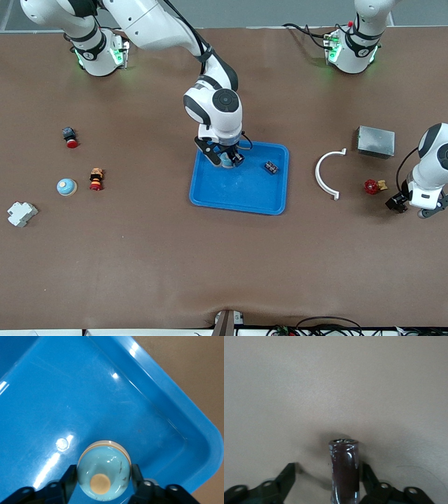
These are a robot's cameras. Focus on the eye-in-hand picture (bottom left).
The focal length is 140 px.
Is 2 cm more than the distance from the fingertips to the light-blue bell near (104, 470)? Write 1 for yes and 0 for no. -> 0
